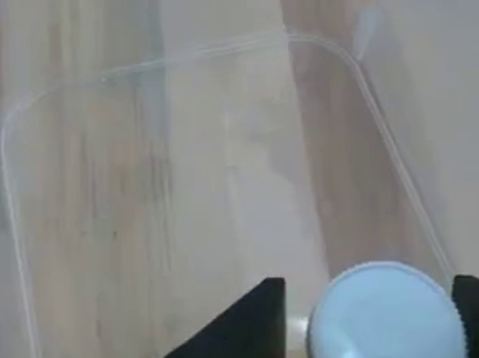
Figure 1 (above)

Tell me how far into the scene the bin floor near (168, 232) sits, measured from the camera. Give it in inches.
6.4 in
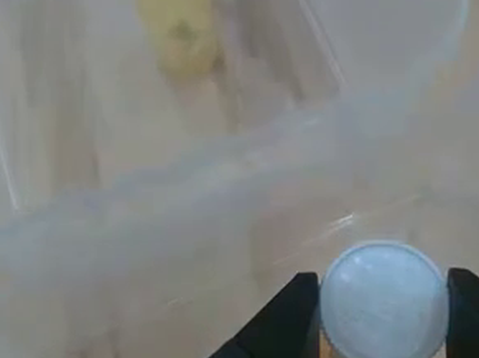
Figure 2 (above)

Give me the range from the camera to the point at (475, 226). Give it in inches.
6.8 in
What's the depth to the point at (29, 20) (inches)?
8.5 in
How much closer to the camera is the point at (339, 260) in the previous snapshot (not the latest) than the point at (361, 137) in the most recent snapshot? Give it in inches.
1.1 in
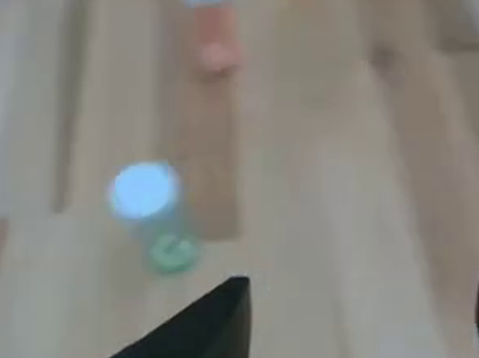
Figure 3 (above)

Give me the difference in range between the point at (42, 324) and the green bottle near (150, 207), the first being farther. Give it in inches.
1.7 in
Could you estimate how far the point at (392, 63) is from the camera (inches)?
13.1 in
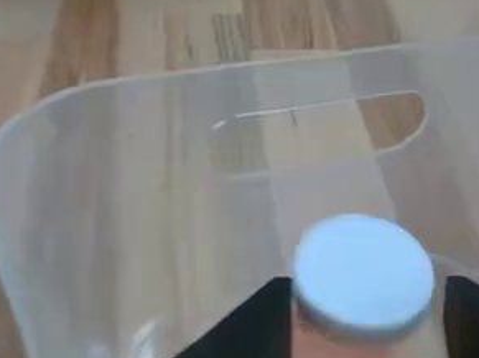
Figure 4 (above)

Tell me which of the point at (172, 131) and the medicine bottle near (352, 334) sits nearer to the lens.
The medicine bottle near (352, 334)
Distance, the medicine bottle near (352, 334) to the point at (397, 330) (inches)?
0.3 in
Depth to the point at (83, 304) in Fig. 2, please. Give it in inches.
6.9 in
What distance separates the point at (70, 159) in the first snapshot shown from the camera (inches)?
6.8 in
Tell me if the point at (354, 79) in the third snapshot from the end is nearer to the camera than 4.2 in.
No
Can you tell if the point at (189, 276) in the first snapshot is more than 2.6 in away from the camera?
Yes
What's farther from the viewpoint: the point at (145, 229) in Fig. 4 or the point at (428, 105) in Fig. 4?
The point at (428, 105) in Fig. 4
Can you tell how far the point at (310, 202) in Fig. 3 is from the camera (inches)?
11.1 in
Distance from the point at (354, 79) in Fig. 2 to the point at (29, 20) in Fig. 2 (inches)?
5.0 in
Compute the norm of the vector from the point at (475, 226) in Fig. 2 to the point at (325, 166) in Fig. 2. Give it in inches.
2.2 in
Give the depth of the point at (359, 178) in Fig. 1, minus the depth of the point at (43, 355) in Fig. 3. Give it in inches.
-3.2 in
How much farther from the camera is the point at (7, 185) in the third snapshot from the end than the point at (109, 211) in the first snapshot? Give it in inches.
1.0 in
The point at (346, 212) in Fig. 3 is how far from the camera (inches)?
10.9 in
